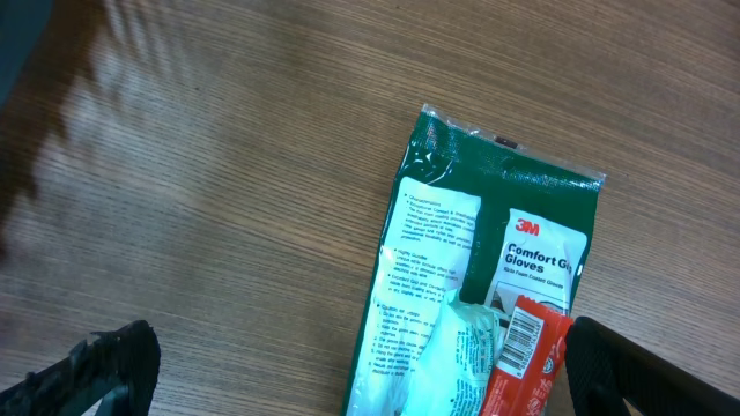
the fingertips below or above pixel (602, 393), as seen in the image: above
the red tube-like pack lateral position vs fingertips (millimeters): right: 82
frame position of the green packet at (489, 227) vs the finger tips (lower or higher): higher
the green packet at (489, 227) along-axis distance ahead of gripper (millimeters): 132
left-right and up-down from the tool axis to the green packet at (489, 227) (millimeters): right: 74, down: 40
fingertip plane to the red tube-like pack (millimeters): 65
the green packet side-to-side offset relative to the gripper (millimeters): right: 74
